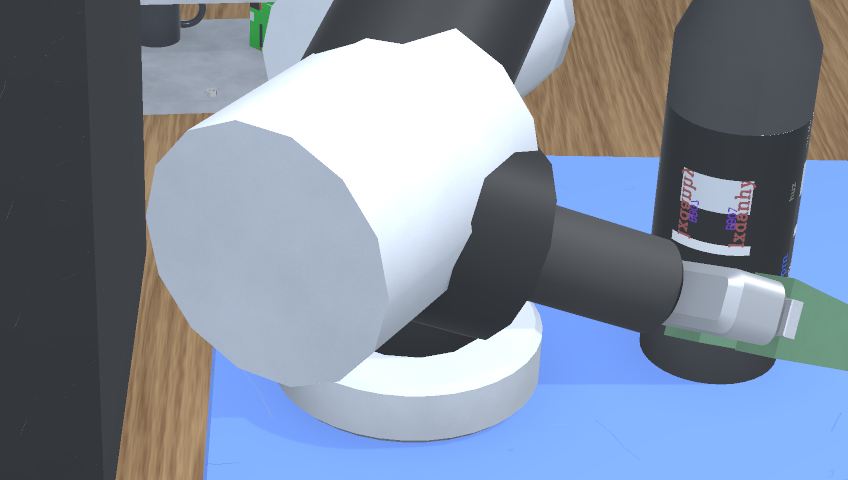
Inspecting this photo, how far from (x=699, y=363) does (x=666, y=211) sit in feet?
0.285

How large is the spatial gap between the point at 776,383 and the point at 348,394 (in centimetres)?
24.0

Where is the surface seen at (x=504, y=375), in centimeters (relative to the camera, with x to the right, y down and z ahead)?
(4.1, 6.9, 106.3)

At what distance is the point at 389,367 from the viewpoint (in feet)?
3.472

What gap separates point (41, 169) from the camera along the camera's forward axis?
69.63 inches

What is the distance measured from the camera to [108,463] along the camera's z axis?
78.02 inches

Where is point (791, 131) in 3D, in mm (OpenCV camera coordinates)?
(186, -55, 1054)

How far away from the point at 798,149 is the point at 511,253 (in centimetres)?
30.9

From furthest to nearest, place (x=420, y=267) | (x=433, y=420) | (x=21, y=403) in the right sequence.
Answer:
(x=21, y=403) > (x=433, y=420) > (x=420, y=267)

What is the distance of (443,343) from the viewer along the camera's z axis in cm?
106.9

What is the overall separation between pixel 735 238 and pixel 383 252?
37.6 cm

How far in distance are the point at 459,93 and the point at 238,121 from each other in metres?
0.096

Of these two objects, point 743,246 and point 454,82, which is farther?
point 743,246

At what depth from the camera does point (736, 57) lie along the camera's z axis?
1031 mm

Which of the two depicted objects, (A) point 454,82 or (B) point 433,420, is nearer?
(A) point 454,82

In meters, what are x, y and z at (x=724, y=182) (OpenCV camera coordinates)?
(0.153, -0.029, 1.062)

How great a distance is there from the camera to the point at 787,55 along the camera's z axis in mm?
1032

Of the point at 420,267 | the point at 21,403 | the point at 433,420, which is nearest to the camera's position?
the point at 420,267

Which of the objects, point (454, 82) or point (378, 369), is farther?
point (378, 369)

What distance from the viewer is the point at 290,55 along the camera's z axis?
0.995 m

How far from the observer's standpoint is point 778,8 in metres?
1.028

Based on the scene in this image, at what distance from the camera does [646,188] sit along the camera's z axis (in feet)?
4.311

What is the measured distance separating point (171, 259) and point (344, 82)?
96 mm
